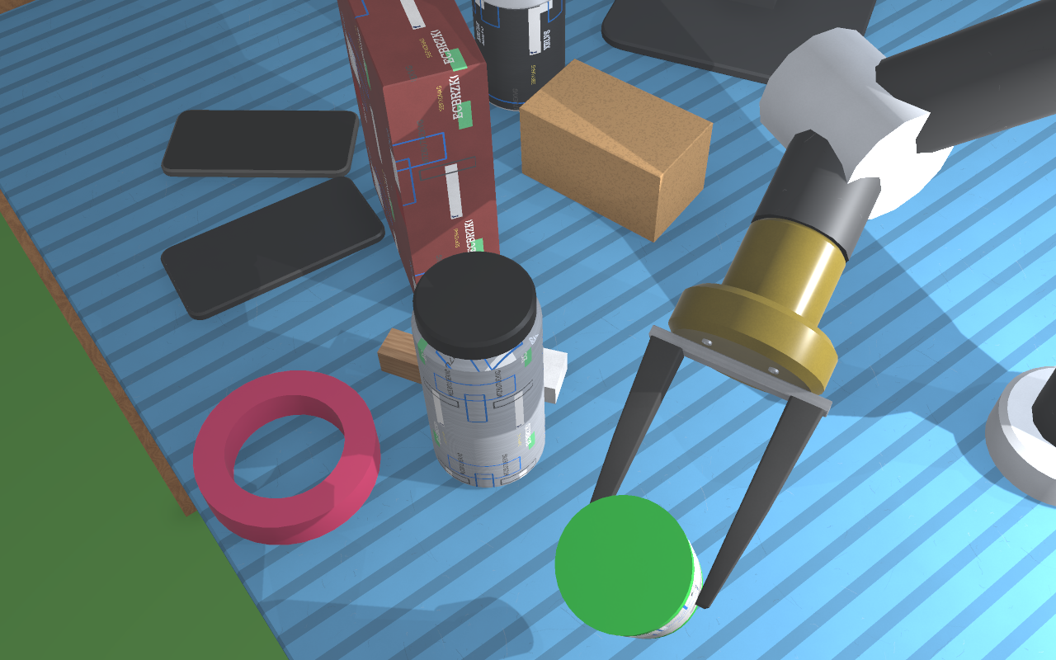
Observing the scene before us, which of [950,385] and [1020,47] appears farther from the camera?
[950,385]

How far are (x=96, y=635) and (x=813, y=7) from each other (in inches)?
52.64

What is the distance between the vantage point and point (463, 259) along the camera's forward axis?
0.591m

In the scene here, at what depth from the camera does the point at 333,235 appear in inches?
31.55

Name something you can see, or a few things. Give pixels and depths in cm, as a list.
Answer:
- jar (481, 366): 56.9 cm
- phone (261, 143): 86.4 cm

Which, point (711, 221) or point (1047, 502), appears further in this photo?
point (711, 221)

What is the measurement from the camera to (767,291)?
50.5 centimetres

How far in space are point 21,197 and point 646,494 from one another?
54.9 centimetres

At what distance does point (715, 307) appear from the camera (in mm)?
496

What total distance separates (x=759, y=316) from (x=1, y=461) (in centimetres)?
164.7

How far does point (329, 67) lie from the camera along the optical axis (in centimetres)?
93.3

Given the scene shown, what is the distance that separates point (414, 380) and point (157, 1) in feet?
1.685

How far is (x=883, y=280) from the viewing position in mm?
772

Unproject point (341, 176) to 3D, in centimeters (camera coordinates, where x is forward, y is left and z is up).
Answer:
(84.7, 14.9, 12.3)

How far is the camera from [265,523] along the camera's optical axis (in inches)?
25.20

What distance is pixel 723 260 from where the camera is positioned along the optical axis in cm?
78.8

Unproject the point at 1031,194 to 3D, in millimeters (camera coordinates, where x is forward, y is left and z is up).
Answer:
(820, -388, 105)

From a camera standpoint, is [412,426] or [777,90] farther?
[412,426]
